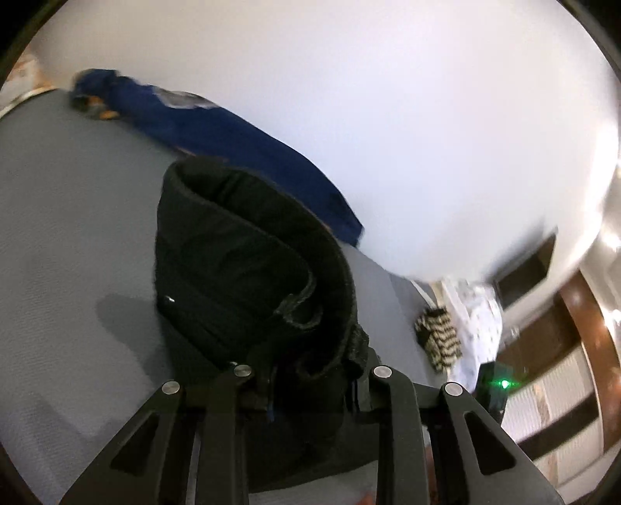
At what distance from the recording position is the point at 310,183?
492mm

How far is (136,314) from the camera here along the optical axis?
0.187m

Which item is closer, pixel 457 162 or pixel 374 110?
pixel 374 110

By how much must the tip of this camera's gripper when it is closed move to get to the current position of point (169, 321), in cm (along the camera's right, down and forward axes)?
(-14.0, 2.5, 7.4)

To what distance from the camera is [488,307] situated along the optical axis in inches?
45.34

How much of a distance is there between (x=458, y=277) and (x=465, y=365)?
48.3 centimetres

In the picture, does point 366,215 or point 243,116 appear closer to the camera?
point 243,116

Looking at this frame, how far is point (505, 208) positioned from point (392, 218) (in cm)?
64.4

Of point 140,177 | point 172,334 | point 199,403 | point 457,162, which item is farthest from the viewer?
point 457,162

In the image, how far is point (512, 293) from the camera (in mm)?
1200

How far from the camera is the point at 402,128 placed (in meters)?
0.505

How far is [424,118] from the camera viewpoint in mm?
487

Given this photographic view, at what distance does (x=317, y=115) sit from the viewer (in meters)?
0.456

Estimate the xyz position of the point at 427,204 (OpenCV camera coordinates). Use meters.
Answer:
(0.386, -0.188, 0.709)

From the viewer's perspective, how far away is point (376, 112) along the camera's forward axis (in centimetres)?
46.8

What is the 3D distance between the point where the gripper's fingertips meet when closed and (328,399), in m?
0.058

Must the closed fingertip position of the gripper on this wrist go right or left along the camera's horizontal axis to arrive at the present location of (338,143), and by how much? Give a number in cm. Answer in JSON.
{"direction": "right", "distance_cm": 6.7}

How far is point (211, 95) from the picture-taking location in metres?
0.372

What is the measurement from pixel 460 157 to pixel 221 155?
26.40 inches

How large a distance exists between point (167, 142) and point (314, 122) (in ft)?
1.028

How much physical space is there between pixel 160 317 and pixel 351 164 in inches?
20.91

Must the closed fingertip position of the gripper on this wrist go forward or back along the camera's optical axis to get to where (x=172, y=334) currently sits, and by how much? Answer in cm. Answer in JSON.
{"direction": "forward", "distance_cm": 7.3}

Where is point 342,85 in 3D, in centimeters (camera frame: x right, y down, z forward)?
(6.8, -37.8, 41.1)

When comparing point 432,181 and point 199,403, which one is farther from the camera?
point 432,181

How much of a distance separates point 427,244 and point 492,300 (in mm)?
887

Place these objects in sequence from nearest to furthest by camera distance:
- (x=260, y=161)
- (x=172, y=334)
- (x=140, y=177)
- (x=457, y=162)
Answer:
(x=172, y=334) → (x=140, y=177) → (x=260, y=161) → (x=457, y=162)

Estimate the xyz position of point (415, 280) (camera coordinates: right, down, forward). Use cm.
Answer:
(47.2, 8.4, 100.2)
